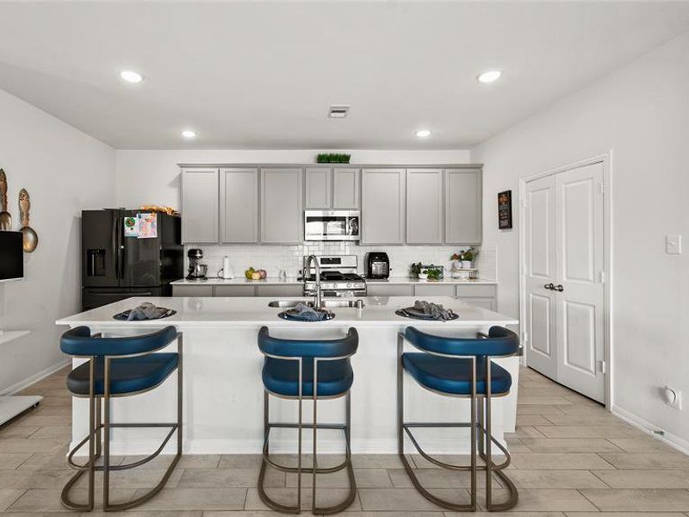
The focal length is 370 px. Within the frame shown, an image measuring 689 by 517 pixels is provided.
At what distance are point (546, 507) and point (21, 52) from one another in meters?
4.24

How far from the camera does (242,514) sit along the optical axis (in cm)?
180

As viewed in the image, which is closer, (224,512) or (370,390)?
(224,512)

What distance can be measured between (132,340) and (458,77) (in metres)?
3.01

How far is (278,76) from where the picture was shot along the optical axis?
9.53 feet

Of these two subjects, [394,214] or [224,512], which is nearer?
[224,512]

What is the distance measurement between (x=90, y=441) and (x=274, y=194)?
358 cm

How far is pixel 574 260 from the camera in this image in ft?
11.8

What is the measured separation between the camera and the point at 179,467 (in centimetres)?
215

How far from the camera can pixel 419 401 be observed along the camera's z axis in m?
2.45

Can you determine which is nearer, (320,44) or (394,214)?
(320,44)

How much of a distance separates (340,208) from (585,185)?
2553 mm

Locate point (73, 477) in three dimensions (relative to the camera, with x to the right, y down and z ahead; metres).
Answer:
(-1.52, 1.23, 1.93)

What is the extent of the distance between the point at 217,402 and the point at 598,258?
3.19 metres

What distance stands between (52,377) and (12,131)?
2382 millimetres

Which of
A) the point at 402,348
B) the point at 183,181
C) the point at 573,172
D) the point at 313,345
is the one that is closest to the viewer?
the point at 313,345

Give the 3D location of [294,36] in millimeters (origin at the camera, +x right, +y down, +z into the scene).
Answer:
(-329, -1421, 2372)

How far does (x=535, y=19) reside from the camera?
93.7 inches

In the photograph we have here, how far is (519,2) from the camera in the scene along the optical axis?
221 cm

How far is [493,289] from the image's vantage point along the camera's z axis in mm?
4781

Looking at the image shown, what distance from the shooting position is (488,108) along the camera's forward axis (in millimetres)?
3846

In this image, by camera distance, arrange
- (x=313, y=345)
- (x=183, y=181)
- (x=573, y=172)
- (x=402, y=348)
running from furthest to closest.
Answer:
(x=183, y=181), (x=573, y=172), (x=402, y=348), (x=313, y=345)

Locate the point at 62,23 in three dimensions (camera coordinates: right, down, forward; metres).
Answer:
(-1.71, -1.42, 2.07)
